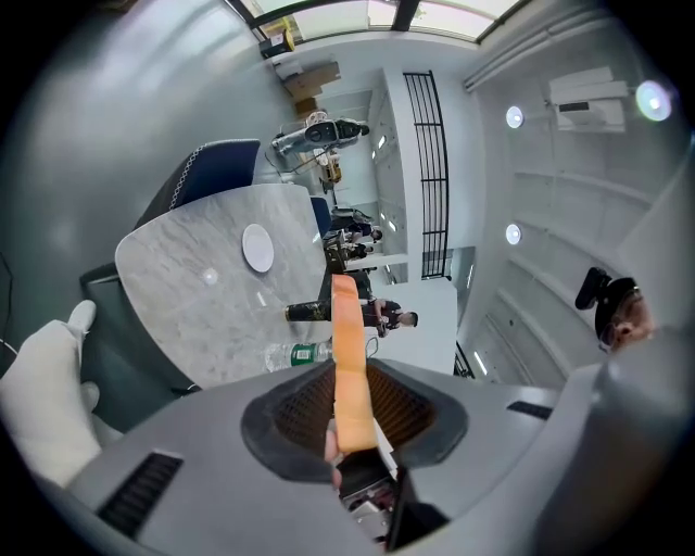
- d(pixel (475, 333), pixel (431, 144)) (feet): 21.4
- pixel (451, 213) camera depth (feet): 12.8
- estimated depth of pixel (293, 228) (feet): 2.3
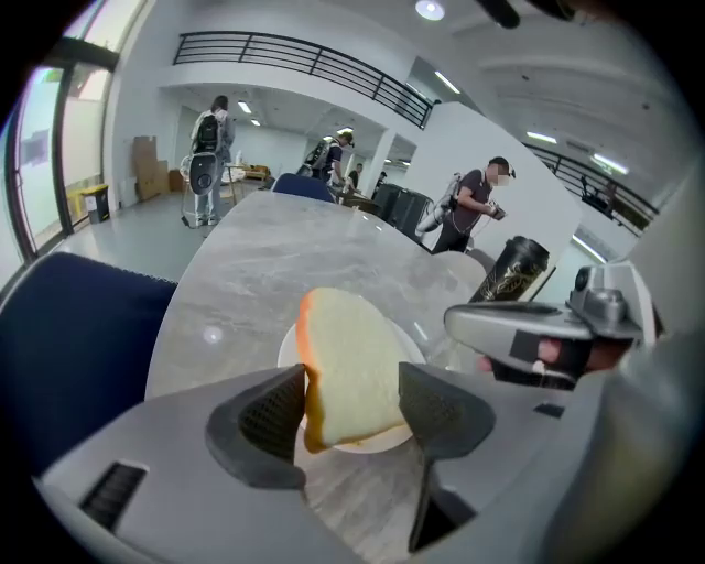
- d(pixel (422, 133), pixel (379, 163)) (feet): 4.3
- pixel (432, 345) camera depth (feet): 0.7
- estimated depth of pixel (422, 133) (feet): 9.9
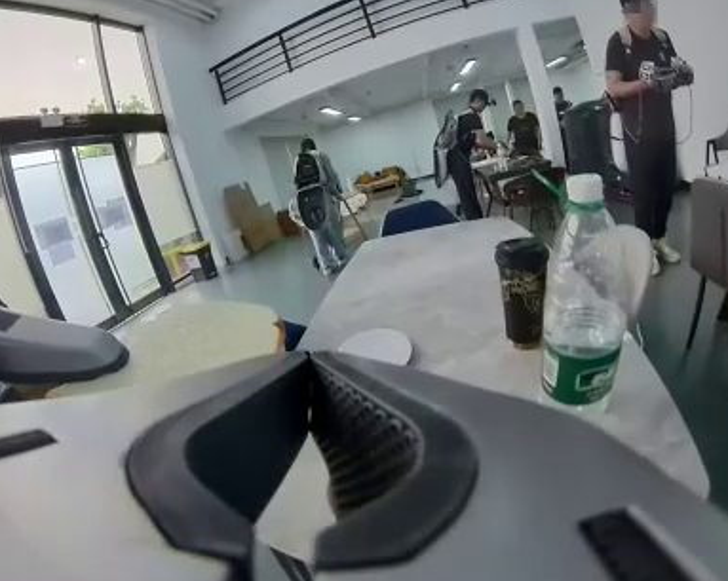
- d(pixel (255, 234), pixel (325, 82)) (feet): 9.4
- pixel (255, 234) camera depth (feet): 15.8
- estimated depth of pixel (337, 40) (feet): 10.7
